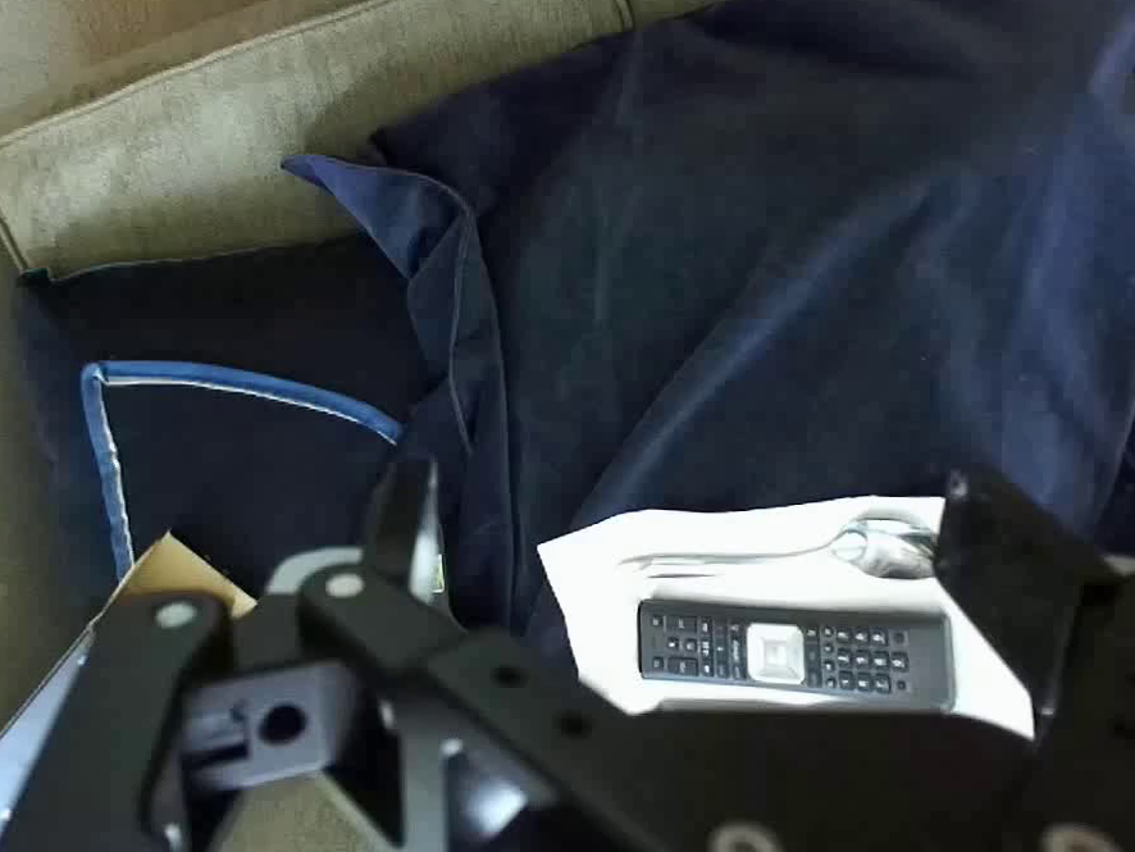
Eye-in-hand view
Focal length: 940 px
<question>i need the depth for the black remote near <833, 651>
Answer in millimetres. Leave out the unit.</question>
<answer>556</answer>
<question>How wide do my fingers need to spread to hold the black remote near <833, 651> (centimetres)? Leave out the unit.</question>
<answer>4.8</answer>
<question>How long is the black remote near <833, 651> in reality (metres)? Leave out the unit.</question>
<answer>0.190</answer>
